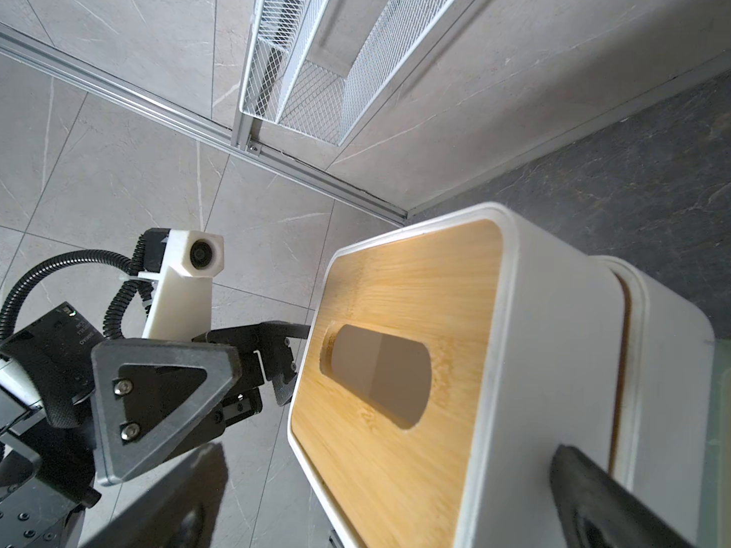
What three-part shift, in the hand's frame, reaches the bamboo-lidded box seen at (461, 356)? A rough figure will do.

right 20 millimeters; up 19 millimeters; forward 19 millimeters

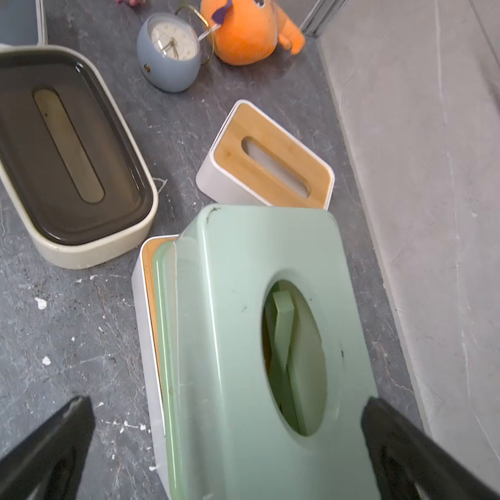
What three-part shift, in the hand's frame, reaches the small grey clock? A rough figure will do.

left 89 millimeters; up 147 millimeters; forward 381 millimeters

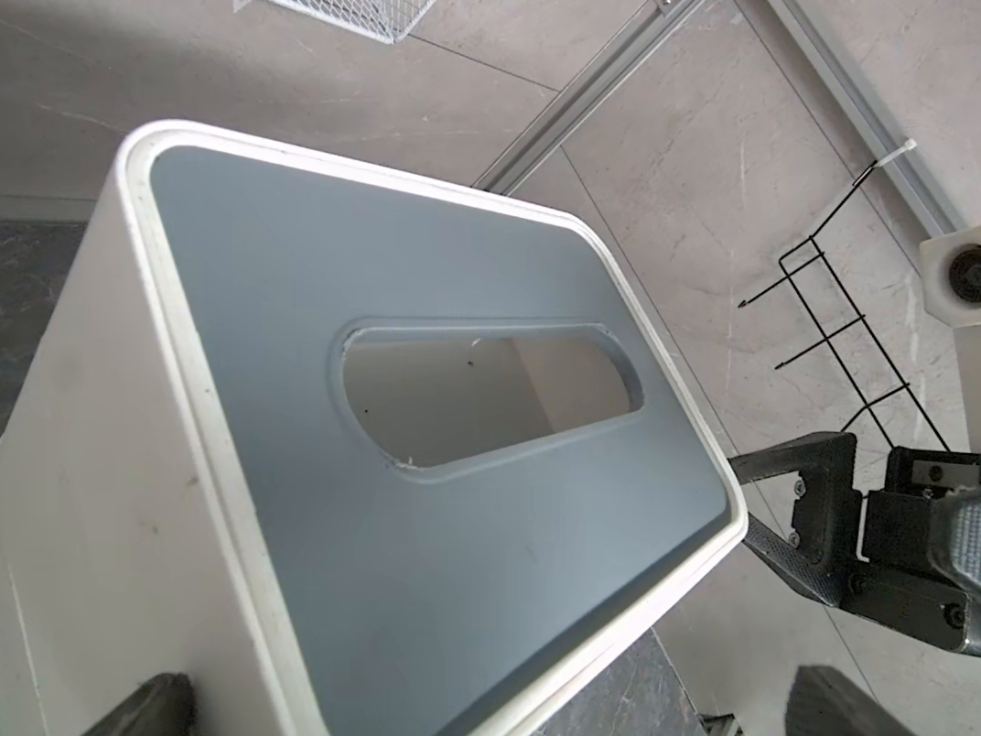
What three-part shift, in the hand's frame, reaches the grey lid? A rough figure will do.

left 8 millimeters; up 7 millimeters; forward 20 millimeters

